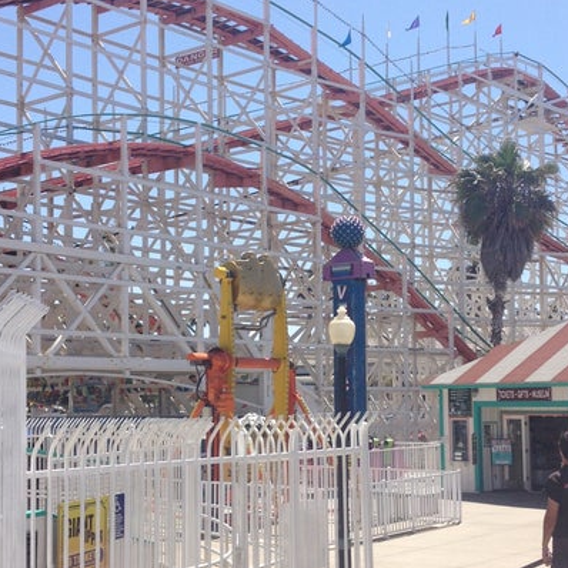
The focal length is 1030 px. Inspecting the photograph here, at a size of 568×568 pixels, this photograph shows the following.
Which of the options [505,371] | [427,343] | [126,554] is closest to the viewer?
[126,554]

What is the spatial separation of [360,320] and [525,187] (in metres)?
16.9

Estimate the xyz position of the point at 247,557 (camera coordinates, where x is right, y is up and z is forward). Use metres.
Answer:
(-0.20, -1.47, 5.49)

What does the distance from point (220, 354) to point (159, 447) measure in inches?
335

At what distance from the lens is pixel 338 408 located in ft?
33.7

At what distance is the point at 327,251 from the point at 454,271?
19.2ft

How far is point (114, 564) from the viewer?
16.2ft

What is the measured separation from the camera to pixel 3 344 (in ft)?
15.4

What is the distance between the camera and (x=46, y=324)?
78.7ft

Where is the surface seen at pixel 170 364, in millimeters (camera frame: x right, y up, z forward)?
(-2275, -1621, 20719)

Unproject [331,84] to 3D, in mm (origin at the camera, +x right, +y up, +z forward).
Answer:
(1298, 5365, 28029)

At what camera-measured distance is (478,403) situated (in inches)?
786

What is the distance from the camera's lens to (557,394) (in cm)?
1845

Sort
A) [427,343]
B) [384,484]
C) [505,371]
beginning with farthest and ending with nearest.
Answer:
[427,343], [505,371], [384,484]

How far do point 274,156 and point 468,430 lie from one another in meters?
10.8

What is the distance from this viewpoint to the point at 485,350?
97.2 feet

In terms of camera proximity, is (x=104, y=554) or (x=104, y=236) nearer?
(x=104, y=554)

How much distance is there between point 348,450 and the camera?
6093 mm

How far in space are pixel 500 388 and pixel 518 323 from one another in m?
13.5

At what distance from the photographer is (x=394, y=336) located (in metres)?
28.2

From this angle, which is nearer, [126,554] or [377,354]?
[126,554]

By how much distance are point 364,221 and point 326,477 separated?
2128 cm

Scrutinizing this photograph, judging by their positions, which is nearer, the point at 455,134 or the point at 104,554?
the point at 104,554
